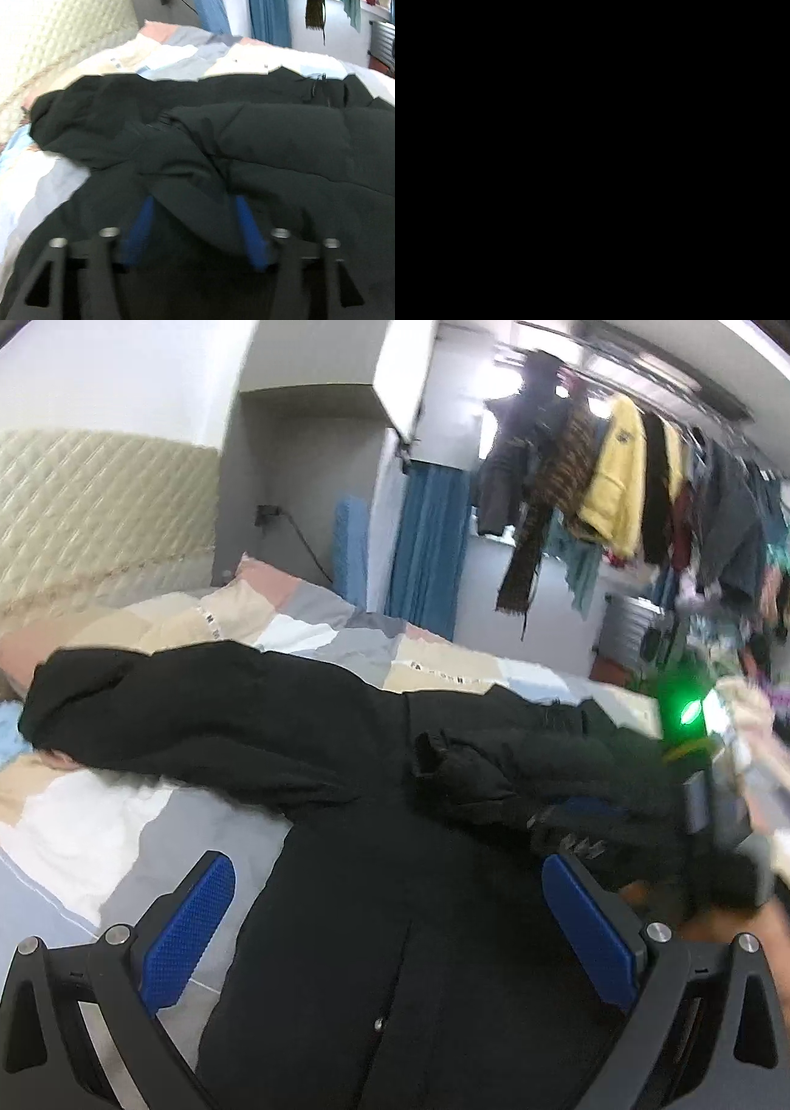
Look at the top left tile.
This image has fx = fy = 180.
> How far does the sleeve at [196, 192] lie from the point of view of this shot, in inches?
5.3
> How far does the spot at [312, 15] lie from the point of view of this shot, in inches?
27.8
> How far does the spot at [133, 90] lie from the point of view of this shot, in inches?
10.5
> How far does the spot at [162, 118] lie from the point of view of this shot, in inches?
7.4
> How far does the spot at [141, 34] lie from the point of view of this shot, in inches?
24.1
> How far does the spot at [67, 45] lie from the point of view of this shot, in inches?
21.2
